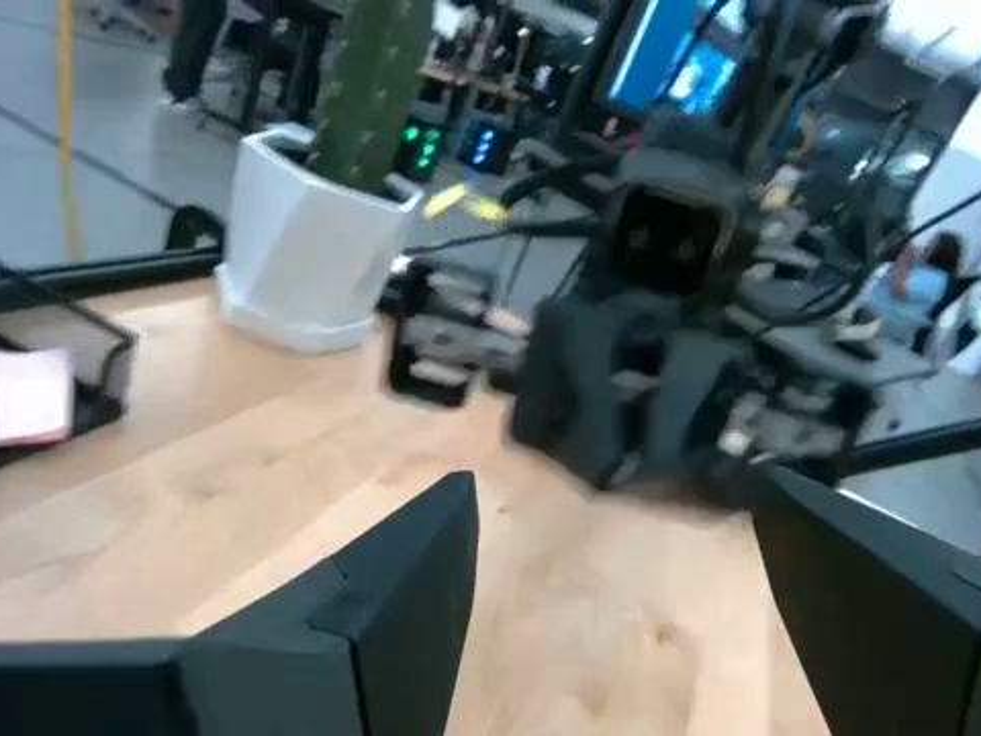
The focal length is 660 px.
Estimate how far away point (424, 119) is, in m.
5.07
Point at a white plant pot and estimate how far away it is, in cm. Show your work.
Position in the image: (315, 234)
Endpoints: (229, 214), (387, 277)
Apparent size = √((387 − 229)² + (277 − 214)²) = 170 px
Real size ≈ 12.6 cm
Depth = focal length × real size ÷ apparent size = 660 × 12.6 ÷ 170 = 48.9 cm
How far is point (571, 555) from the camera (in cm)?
44.3
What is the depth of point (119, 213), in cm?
259.1
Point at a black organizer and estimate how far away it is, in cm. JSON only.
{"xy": [35, 319], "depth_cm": 38.1}
